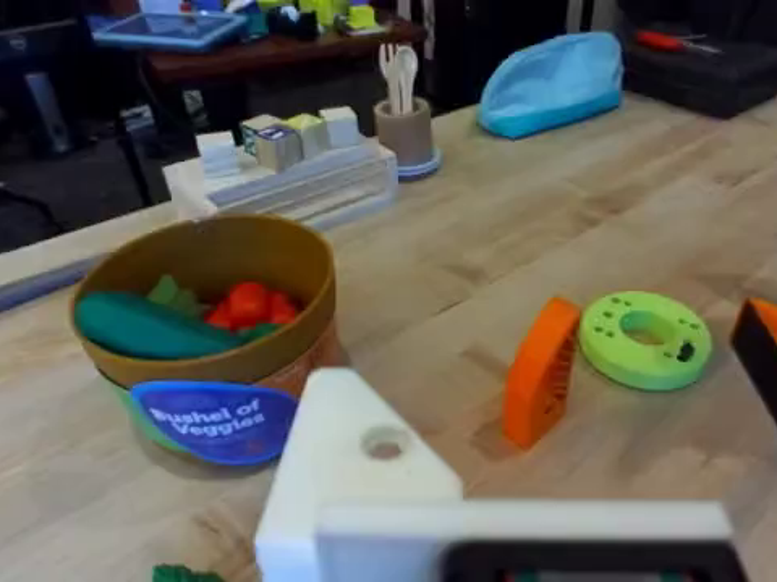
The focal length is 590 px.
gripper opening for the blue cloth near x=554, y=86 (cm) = 10.0
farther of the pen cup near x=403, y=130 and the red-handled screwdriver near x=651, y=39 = red-handled screwdriver
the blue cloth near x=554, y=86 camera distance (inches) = 28.8
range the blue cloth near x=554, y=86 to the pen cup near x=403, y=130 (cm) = 23.3
